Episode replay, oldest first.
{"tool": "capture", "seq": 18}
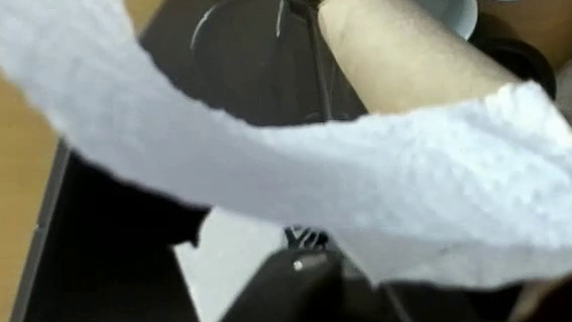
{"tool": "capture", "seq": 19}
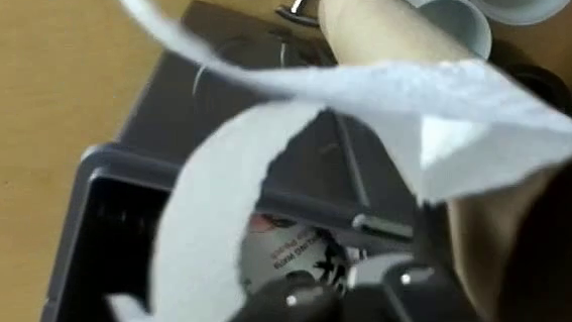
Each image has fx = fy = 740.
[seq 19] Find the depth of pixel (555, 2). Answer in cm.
I'd say 51.7 cm.
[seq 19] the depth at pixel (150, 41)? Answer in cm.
It's about 64.1 cm away.
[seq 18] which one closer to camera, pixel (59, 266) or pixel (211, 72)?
Pretty sure it's pixel (59, 266).
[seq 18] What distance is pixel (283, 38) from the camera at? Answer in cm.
Maybe 68.0 cm.
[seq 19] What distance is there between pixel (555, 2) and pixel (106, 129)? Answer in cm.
Somewhere around 39.0 cm.
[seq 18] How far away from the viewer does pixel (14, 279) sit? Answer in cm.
The depth is 80.1 cm.
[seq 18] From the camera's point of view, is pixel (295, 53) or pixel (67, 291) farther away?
The more distant is pixel (295, 53).
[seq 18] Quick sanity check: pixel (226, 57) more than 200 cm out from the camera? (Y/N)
N
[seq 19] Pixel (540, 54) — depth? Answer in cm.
Depth: 65.3 cm.
